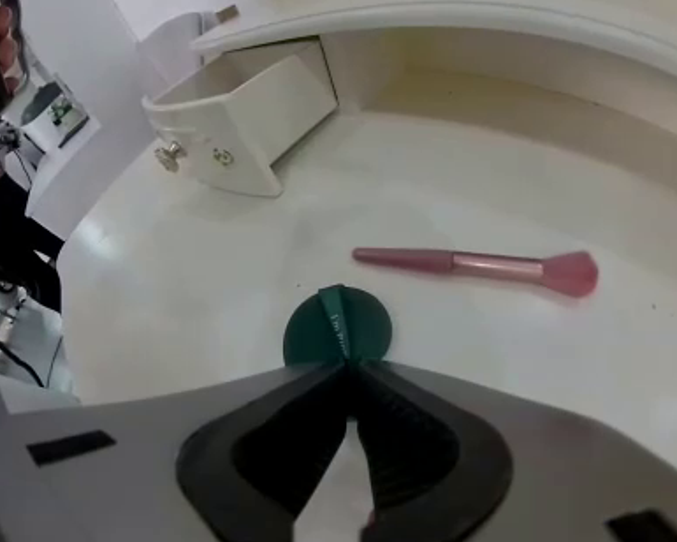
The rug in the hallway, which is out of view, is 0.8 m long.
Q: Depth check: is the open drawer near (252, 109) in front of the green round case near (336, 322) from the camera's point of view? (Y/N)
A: N
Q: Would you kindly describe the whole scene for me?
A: A gripper reaches over a white, curved tabletop towards a round, dark green object with a raised strip across it. A pink brush lies to the right, and a small white drawer with a knob sits open at the back left. Part of a cluttered room can be seen beyond the table's left edge.
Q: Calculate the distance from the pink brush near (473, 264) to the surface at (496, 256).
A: Measured in 3D, the distance from the pink brush near (473, 264) to the surface at (496, 256) is 1.2 cm.
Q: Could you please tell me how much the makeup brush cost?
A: Sorry, the photo can't show its price.
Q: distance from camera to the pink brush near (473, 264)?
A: From the viewpoint of this photo, the pink brush near (473, 264) is 11.4 cm away.
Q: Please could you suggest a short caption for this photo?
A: Gripper at work on a white vanity
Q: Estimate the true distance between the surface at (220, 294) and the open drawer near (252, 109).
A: The surface at (220, 294) and the open drawer near (252, 109) are 11.6 cm apart.
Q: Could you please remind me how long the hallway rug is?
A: The hallway rug is 0.8 m long.
